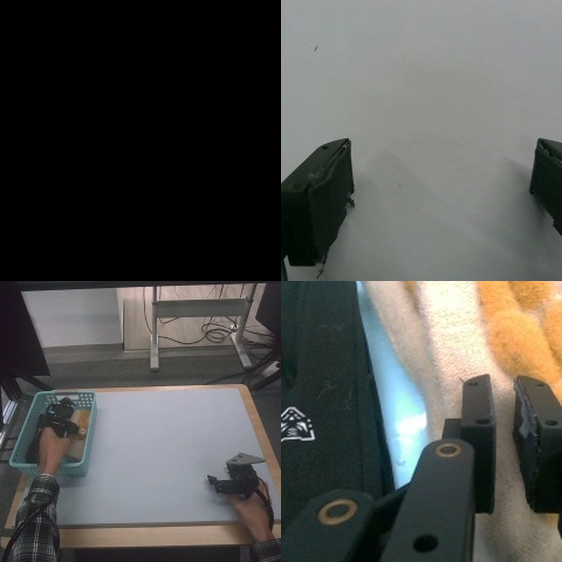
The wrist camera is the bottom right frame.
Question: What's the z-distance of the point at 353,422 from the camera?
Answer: Estimated at 0.132m.

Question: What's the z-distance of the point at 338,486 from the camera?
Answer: Estimated at 0.126m.

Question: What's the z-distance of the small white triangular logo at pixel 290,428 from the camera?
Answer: Estimated at 0.127m.

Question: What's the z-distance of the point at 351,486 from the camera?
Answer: Estimated at 0.127m.

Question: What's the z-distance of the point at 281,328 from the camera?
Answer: Estimated at 0.134m.

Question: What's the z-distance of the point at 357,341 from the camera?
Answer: Estimated at 0.138m.

